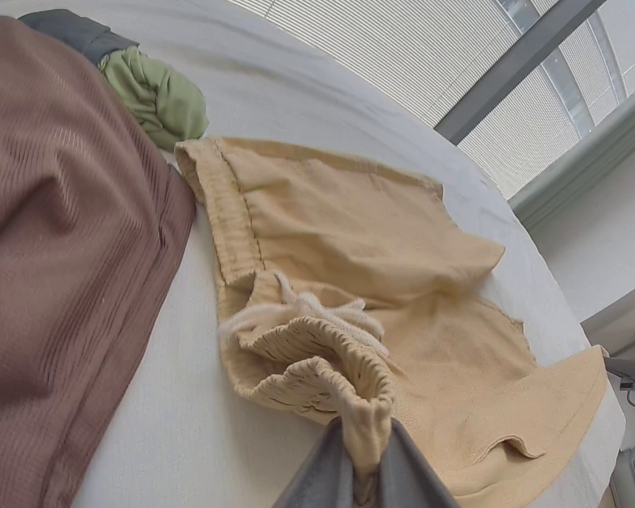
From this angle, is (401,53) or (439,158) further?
(401,53)

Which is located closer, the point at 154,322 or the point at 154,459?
the point at 154,459

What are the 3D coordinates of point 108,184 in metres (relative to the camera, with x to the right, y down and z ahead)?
(-0.122, -0.041, 0.144)

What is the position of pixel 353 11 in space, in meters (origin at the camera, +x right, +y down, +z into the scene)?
(0.110, -0.980, 0.932)

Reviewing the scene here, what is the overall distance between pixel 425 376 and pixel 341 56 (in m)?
1.285

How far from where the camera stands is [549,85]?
105.6cm

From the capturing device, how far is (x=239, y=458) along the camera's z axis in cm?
13.0

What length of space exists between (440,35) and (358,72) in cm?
41.5

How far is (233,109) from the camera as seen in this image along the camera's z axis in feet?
1.087

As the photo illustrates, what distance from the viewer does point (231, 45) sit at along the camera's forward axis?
0.458 m

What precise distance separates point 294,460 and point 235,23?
2.670 ft

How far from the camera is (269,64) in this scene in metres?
0.486

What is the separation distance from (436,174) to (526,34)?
1177 millimetres

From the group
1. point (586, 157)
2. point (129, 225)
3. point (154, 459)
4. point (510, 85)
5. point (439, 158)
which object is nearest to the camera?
point (154, 459)

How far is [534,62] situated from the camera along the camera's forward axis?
957mm

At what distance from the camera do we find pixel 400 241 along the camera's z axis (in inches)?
11.93

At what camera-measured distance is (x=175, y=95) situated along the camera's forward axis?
225 mm

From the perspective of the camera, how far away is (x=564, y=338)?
21.30 inches

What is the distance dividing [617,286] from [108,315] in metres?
2.282

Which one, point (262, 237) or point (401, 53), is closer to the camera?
point (262, 237)

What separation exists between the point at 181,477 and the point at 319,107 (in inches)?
20.96

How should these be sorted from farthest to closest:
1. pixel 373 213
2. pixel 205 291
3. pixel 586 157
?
pixel 586 157
pixel 373 213
pixel 205 291

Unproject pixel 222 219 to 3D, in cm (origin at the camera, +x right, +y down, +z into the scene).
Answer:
(-6.8, -2.5, 19.8)
